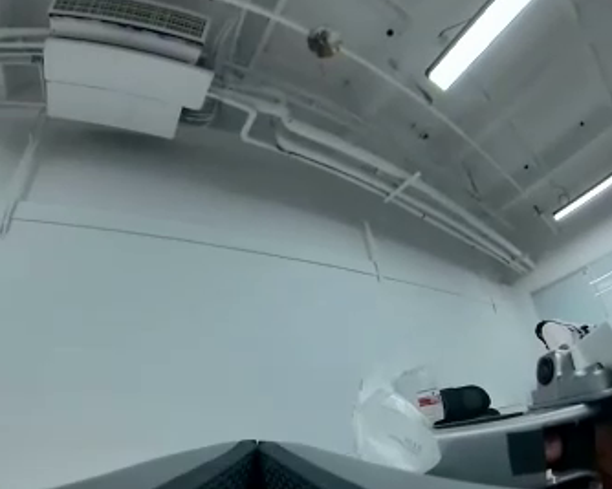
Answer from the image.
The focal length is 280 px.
<question>Is it the case that the point at [446, 118] is closer to the camera than the point at [222, 85]?</question>
<answer>No</answer>
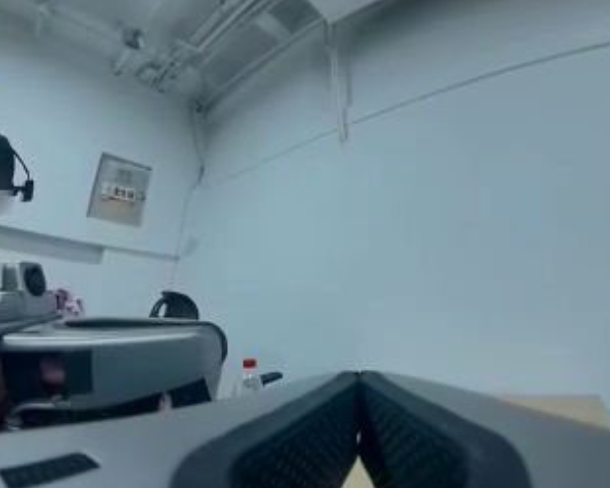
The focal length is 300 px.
<question>Is it the case that the point at [310, 91] is closer to the camera than the point at [485, 277]?</question>
<answer>No</answer>
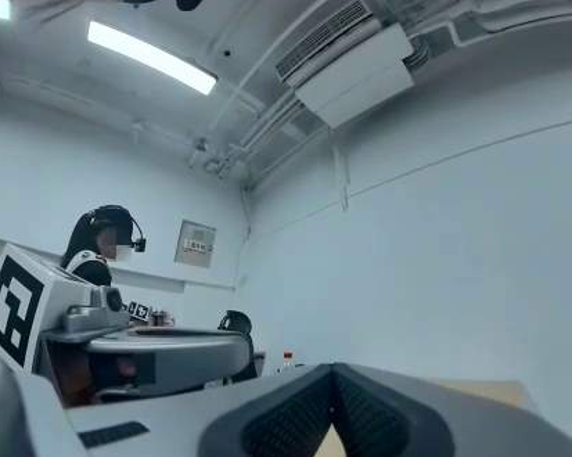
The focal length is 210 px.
<question>Is it the case that the point at [317, 331] is closer to the camera than the point at [215, 279]?</question>
<answer>Yes</answer>
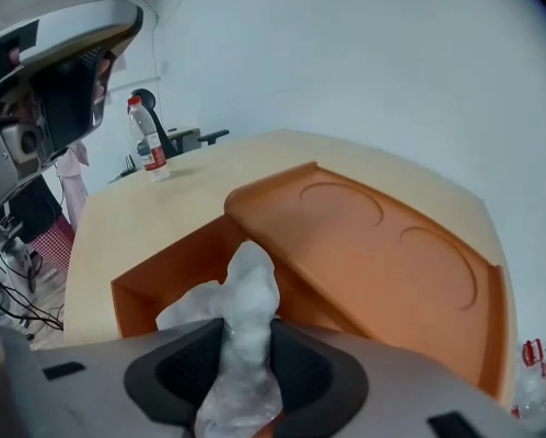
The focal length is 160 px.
<question>Is it the case that the point at [251, 129] is closer to the camera than the point at [338, 101]?</question>
<answer>No</answer>
